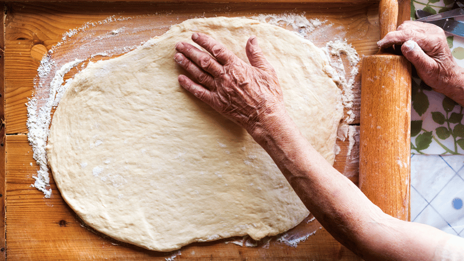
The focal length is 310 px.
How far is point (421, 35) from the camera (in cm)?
49.1
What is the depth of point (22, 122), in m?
0.512
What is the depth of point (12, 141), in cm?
51.1
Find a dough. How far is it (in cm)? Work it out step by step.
Pixel: (183, 143)
Edge pixels: (53, 174), (340, 105)
Size in pixels = √((340 − 53)² + (174 − 105)²) = 295 px
Real size ≈ 46.0 cm
Depth = focal length × real size / size in pixels = 310 × 46.0 / 295 = 48.3 cm
